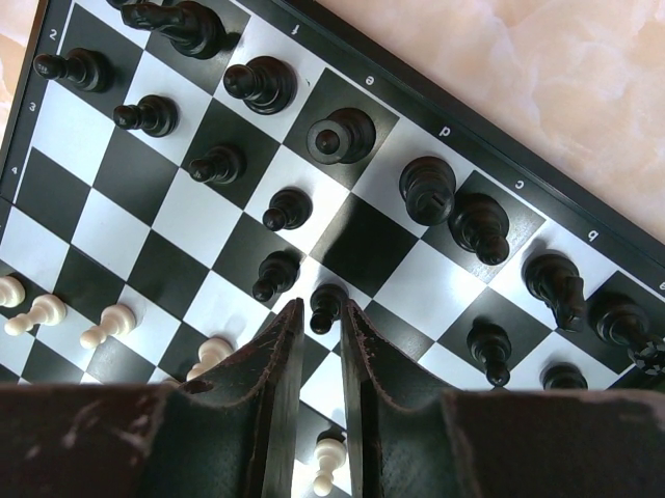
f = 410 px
Depth estimate for the board seen at column 353, row 244, please.
Answer: Roughly 16 centimetres.
Depth estimate for the black pawn seen at column 327, row 301, please.
Answer: Roughly 16 centimetres.
Can you confirm the jaws are lined up with the board seen at column 353, row 244 to within 2.9 centimetres? (yes/no)
Answer: Yes.
